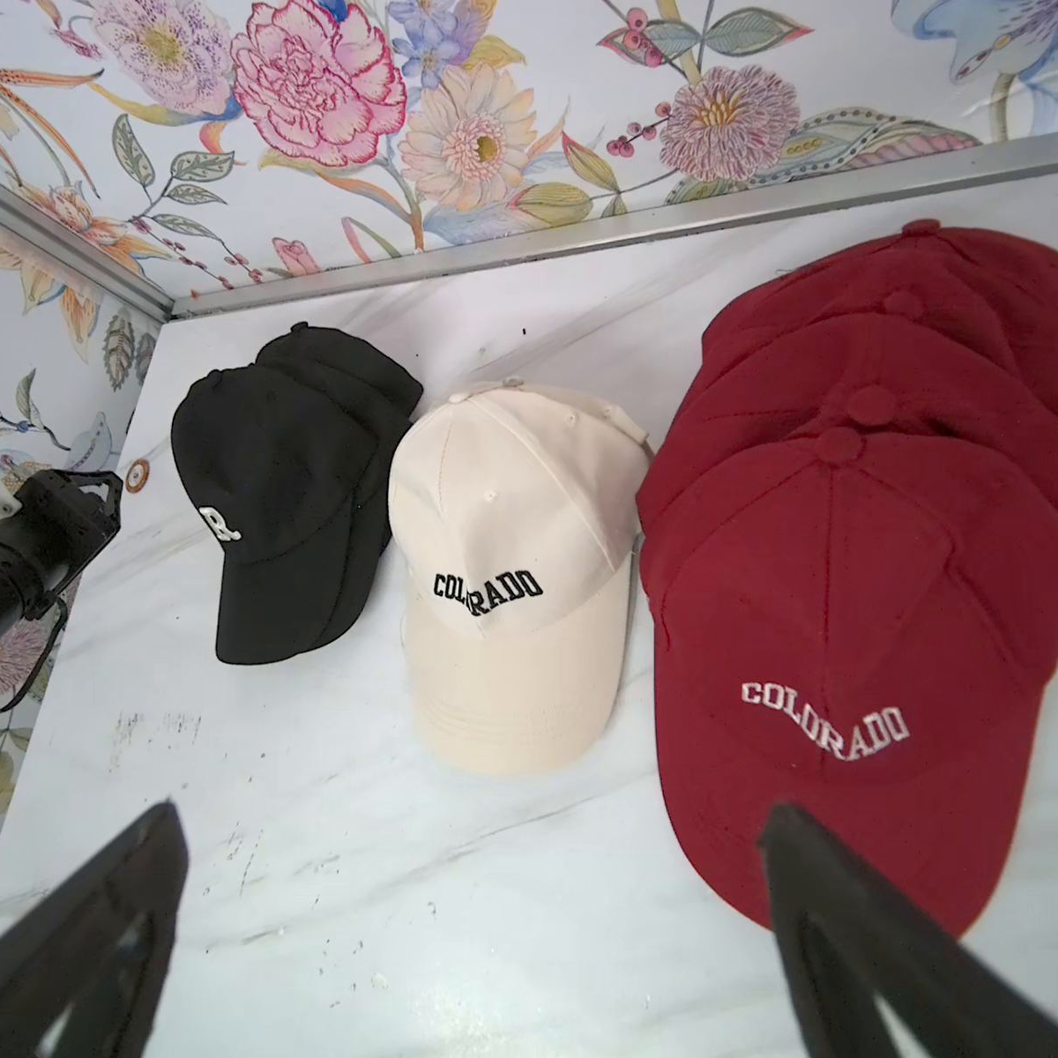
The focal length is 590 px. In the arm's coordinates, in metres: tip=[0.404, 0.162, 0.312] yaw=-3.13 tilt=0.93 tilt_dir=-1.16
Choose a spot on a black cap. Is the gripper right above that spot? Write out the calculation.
Black cap: at (271, 450)
Spot straight below the gripper: (709, 783)
Offset right in the picture ~ -0.304 m
Offset up in the picture ~ 0.232 m
Picture right, in the arm's axes = (cos(yaw), sin(yaw)) = (cos(-3.13), sin(-3.13)) = (-1.000, -0.012)
Picture up, in the arm's axes = (-sin(yaw), cos(yaw)) = (0.012, -1.000)
Move = offset right * picture right + offset up * picture up = -0.304 * (-1.000, -0.012) + 0.232 * (0.012, -1.000) = (0.307, -0.228) m
Goal = tip + move = (0.404, 0.162) + (0.307, -0.228) = (0.711, -0.066) m
Distance to move = sqrt(0.307**2 + (-0.228)**2) = 0.382 m
Lined up (within 0.02 m)? 0.382 >= 0.02, so no
